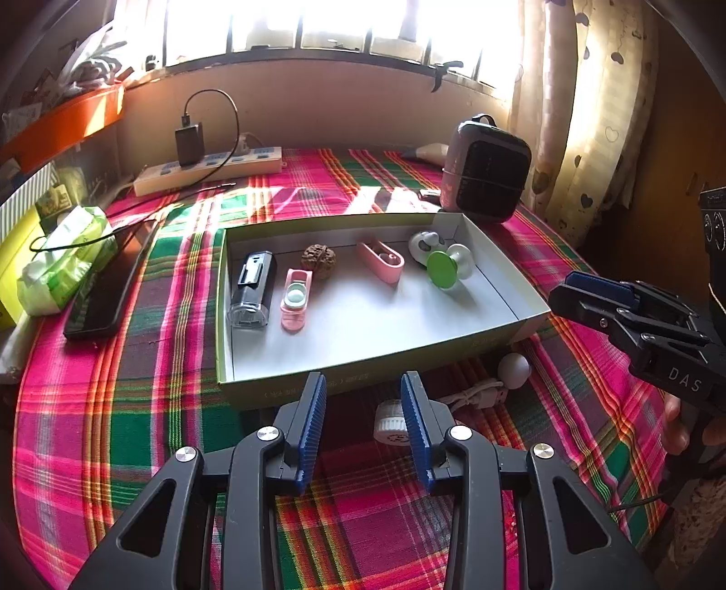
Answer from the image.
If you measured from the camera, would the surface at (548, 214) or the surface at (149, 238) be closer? The surface at (149, 238)
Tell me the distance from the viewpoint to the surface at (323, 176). Approximately 38.5 centimeters
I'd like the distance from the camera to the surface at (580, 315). Approximately 11.9 centimeters
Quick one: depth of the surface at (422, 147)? Approximately 49.4 centimeters
